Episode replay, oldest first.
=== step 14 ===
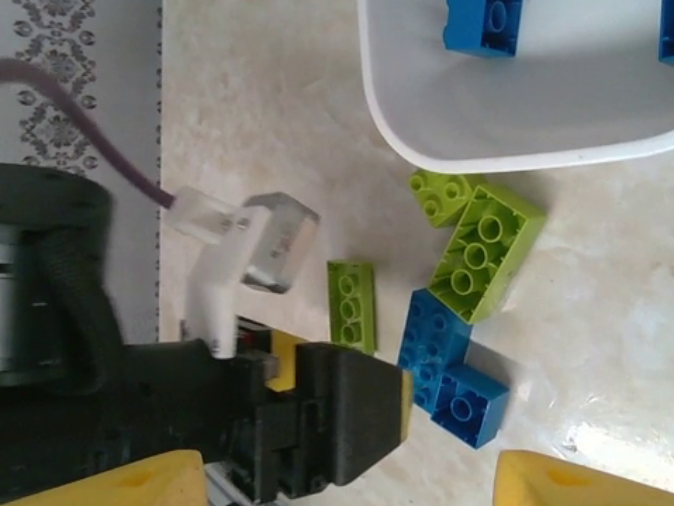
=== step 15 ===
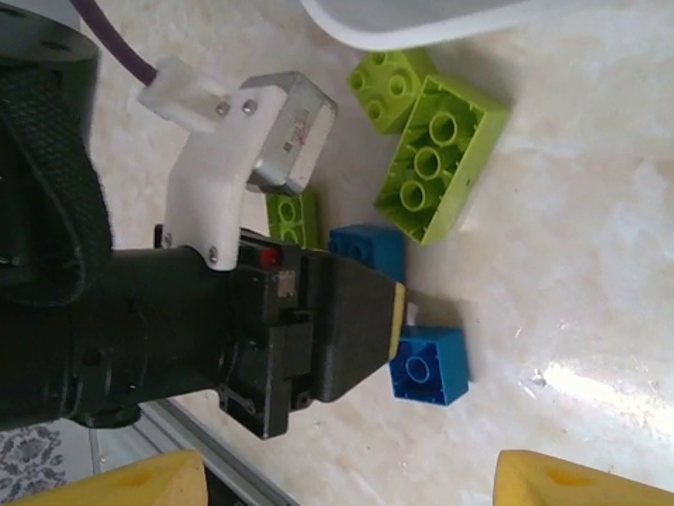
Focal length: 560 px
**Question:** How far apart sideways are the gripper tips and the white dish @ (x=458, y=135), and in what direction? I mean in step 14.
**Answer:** Should be 2.1 inches right.

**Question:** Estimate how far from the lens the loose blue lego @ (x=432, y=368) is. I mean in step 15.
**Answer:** Roughly 10.1 inches.

